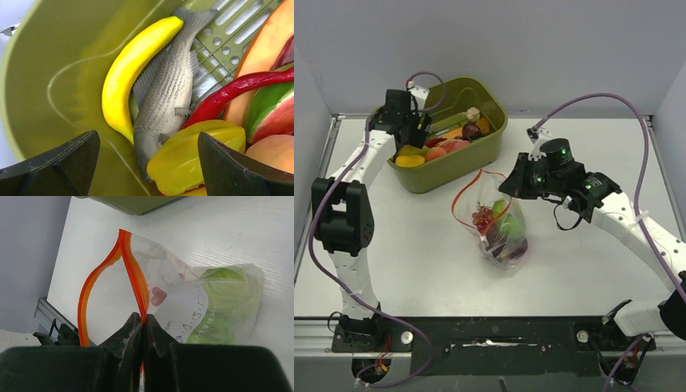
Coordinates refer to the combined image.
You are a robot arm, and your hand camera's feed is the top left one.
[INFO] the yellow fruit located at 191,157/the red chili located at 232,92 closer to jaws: the yellow fruit
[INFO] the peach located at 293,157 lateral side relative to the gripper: right
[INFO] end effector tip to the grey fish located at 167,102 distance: 3.3 in
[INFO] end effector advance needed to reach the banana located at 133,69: 4.3 in
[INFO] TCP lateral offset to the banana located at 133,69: left: 0.8 in
